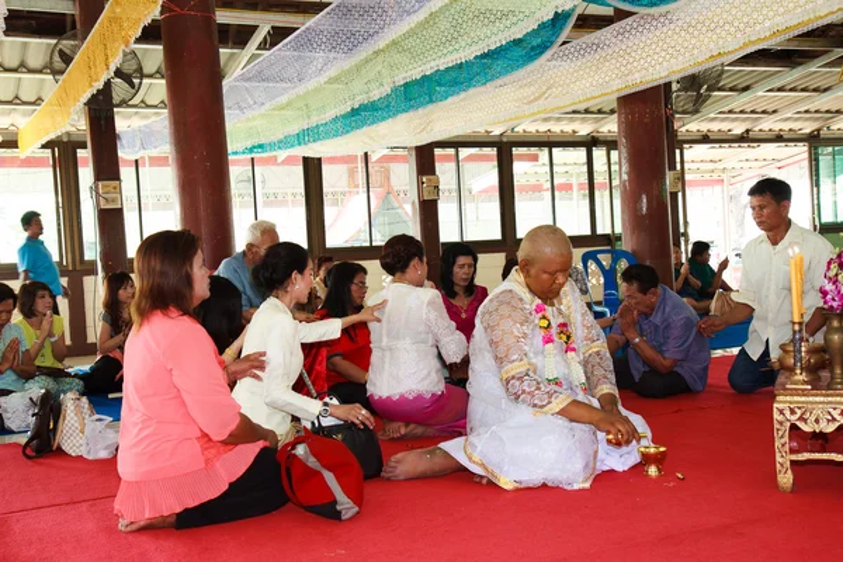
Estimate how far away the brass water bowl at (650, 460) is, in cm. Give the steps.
Edge pixels: (653, 444), (653, 477)
Real size: about 11.6 cm
Size in the image = 477 - 444 = 33 px
Focal length: about 830 px
Distance = focal length * real size / size in the image = 830 * 11.6 / 33 = 291.8 cm
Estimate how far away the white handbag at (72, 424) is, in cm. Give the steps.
Edge pixels: (84, 395), (66, 453)
Real size: about 31.0 cm
Size in the image = sqrt((84 - 66)^2 + (453 - 395)^2) = 61 px
Distance = focal length * real size / size in the image = 830 * 31.0 / 61 = 421.8 cm
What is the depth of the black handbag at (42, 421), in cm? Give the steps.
Edge pixels: (51, 391), (28, 458)
Real size: about 36.2 cm
Size in the image = sqrt((51 - 28)^2 + (458 - 391)^2) = 71 px
Distance = focal length * real size / size in the image = 830 * 36.2 / 71 = 423.2 cm
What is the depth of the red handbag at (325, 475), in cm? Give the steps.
Edge pixels: (321, 435), (321, 516)
Real size: about 27.7 cm
Size in the image = 516 - 435 = 81 px
Distance = focal length * real size / size in the image = 830 * 27.7 / 81 = 283.8 cm
